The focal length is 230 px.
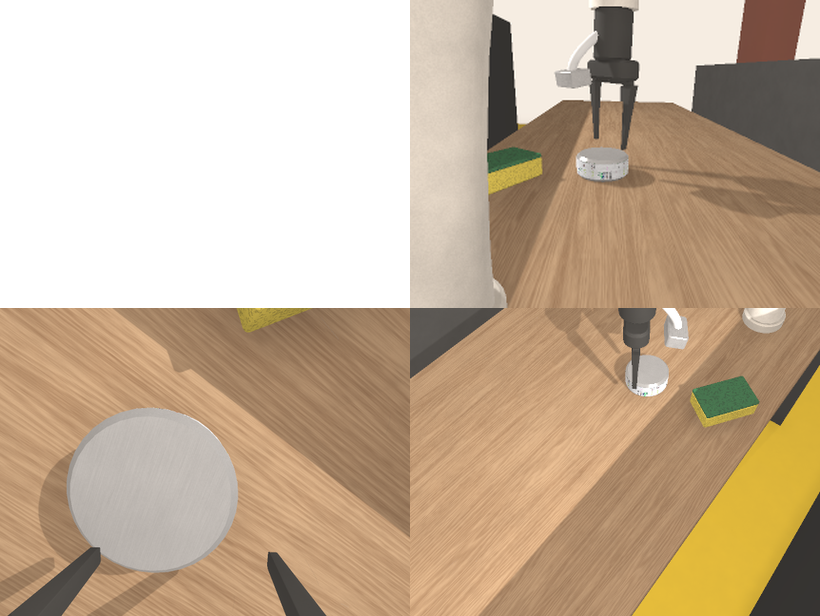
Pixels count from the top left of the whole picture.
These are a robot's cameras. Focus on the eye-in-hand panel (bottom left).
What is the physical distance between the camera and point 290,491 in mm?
145

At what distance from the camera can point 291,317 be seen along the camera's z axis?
0.417 ft

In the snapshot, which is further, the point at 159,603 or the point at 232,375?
the point at 159,603

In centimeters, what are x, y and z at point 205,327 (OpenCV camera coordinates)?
(0.0, -7.6, 12.8)

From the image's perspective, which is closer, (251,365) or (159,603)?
(251,365)

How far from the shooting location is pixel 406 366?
132 mm

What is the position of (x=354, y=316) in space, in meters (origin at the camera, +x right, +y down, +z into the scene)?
(0.083, -0.081, 0.127)

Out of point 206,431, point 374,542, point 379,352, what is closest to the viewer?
point 206,431

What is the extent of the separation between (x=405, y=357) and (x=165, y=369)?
138mm

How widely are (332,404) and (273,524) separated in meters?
0.082

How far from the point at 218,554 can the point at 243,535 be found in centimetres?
2.2

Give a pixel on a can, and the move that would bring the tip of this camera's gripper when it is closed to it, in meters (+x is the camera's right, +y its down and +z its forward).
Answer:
[152, 489], offset (-0.015, -0.030, 0.004)

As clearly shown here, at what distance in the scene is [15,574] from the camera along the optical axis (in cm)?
15.5

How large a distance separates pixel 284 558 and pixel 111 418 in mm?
137

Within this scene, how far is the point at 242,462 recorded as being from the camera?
142 millimetres

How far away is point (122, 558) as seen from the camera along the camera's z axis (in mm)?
115

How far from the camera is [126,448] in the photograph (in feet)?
0.344

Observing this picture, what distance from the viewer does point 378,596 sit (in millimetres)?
158
